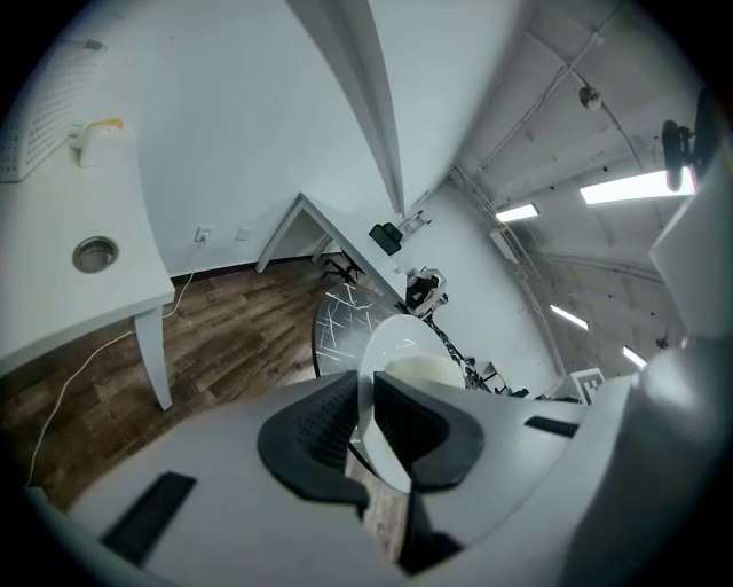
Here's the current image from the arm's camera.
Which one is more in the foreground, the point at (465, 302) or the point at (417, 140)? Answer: the point at (417, 140)
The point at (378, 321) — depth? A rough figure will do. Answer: 65 centimeters
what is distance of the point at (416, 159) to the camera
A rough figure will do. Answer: 151 centimeters
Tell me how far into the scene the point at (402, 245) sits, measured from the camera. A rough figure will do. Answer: 447 centimeters
